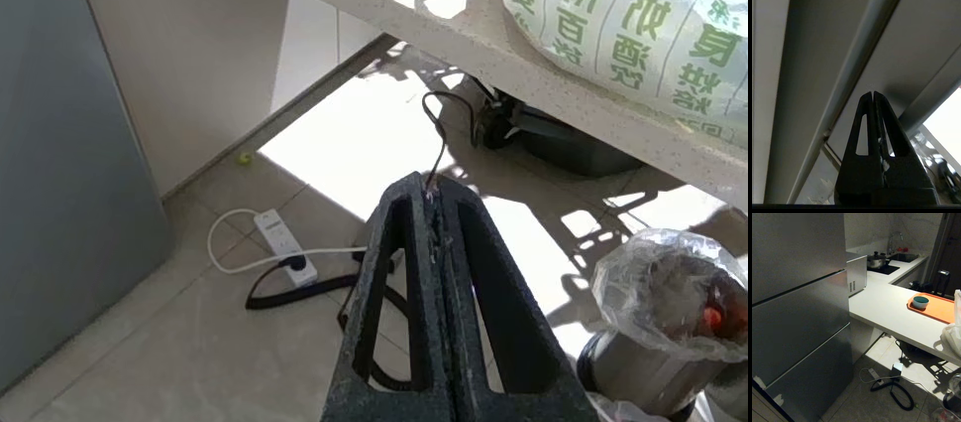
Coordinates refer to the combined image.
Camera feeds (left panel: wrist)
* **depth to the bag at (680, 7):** 40.4 cm
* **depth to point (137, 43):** 116.5 cm
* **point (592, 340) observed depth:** 126.7 cm
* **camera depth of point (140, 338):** 131.8 cm
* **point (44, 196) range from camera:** 107.1 cm
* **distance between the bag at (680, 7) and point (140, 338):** 119.5 cm
